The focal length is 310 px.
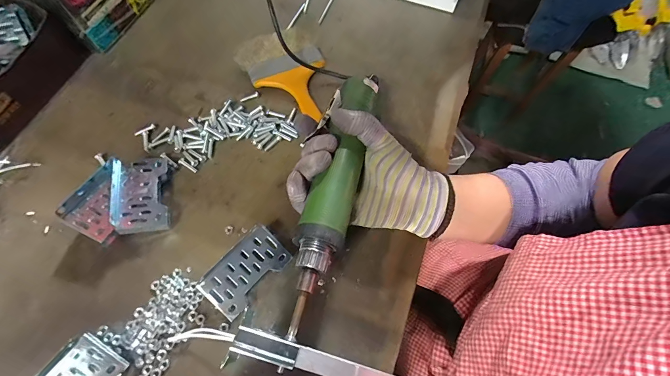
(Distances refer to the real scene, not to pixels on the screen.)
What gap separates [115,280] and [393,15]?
468 mm

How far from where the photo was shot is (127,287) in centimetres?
29.6

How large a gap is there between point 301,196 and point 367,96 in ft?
0.406

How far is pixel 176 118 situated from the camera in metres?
0.372

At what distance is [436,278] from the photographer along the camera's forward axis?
413mm

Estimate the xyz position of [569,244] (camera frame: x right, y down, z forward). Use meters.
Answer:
(0.178, 0.043, 0.240)

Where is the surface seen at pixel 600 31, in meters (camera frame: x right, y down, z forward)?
(0.768, -0.455, 0.911)

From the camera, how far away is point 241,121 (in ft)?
1.184

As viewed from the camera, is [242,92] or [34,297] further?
[242,92]

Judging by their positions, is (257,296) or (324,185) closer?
(324,185)

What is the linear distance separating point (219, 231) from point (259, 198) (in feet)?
0.169

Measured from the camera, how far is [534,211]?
31.3 cm

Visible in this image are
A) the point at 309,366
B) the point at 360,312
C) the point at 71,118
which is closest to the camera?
the point at 309,366

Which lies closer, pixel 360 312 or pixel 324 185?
pixel 324 185

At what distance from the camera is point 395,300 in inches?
11.69

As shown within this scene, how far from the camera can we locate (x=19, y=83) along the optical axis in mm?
402

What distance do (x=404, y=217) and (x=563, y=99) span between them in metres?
1.493

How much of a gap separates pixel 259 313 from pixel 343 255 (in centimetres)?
9.4

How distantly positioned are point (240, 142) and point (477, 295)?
327 millimetres

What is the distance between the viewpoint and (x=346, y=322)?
0.287 m

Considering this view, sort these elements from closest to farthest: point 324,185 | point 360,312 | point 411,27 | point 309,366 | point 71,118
point 309,366
point 324,185
point 360,312
point 71,118
point 411,27

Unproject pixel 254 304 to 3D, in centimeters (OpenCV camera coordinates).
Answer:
(-7.5, 10.9, 29.3)

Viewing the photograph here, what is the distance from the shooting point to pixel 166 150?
0.356m
